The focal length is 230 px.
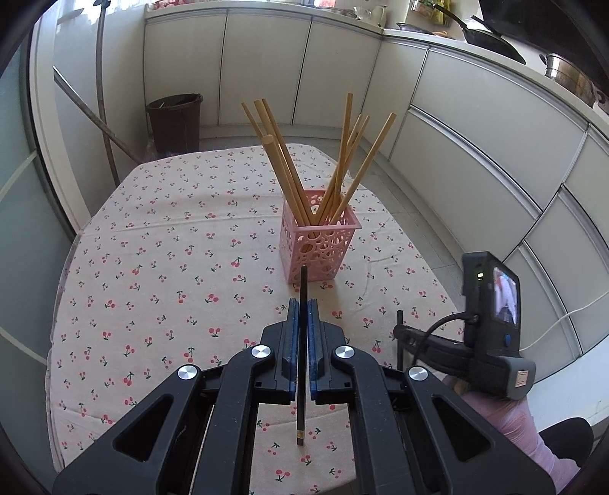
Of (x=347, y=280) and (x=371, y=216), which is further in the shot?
(x=371, y=216)

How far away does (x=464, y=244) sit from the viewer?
0.708m

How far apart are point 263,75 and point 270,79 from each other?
0.044m

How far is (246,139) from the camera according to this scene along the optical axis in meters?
1.148

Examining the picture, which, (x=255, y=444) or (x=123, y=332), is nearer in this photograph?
(x=255, y=444)

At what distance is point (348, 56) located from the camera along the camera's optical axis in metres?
0.910

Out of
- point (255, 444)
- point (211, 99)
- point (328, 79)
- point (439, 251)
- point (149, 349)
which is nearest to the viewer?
point (255, 444)

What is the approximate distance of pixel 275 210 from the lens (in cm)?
39.9

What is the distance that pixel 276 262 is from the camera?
329 millimetres

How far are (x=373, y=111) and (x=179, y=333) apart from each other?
4.342 ft

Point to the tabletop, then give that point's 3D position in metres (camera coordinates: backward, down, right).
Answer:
(171, 248), at (-0.310, -0.001, -0.197)

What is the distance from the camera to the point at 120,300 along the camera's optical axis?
23.7cm

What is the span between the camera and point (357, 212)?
439 mm

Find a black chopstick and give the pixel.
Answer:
(303, 289)

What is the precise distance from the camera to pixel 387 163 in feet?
3.649

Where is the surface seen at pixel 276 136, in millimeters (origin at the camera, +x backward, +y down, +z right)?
(-234, -121, -31)

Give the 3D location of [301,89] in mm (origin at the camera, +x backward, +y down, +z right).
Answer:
(-1027, -832, -16)

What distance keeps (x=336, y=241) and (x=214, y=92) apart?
43.64 inches

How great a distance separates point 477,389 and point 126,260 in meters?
0.428
